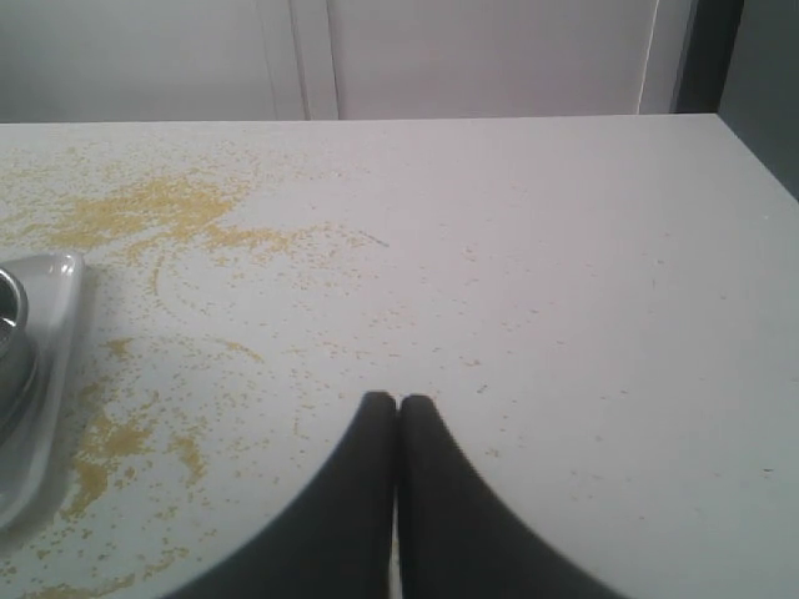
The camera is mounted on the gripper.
measured depth of the tray at pixel (53, 361) (inches): 15.5
required lateral move for the tray at pixel (53, 361): left
